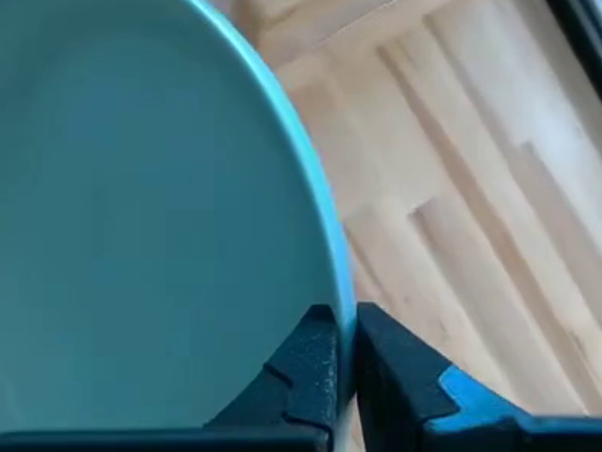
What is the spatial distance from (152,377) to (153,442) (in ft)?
0.387

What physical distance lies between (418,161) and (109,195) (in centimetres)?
26.5

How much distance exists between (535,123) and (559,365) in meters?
0.186

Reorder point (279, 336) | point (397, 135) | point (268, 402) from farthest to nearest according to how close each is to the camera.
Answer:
point (397, 135)
point (279, 336)
point (268, 402)

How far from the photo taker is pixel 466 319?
0.365 m

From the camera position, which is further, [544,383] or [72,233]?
[544,383]

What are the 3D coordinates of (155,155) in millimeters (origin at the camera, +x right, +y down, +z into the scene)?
(-38, -18, 129)

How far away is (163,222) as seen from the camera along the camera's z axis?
0.132 meters

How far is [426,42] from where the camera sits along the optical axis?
366 mm

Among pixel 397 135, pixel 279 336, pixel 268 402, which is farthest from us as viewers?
pixel 397 135

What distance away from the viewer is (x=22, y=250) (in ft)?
0.518

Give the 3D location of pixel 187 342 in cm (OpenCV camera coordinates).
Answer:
(-3.1, 3.2, 13.6)

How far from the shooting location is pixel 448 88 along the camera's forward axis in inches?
14.49

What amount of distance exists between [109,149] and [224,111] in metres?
0.041

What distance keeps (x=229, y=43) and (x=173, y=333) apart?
7.8cm

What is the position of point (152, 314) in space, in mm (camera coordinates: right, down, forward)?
(-42, 25, 140)

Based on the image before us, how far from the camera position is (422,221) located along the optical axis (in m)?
0.361

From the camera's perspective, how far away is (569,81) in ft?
1.267

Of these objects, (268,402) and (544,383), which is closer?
(268,402)

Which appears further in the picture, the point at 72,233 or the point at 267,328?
the point at 72,233

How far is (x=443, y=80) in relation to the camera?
368 millimetres

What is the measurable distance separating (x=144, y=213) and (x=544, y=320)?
0.341 m

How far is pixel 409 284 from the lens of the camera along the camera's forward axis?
1.173 feet
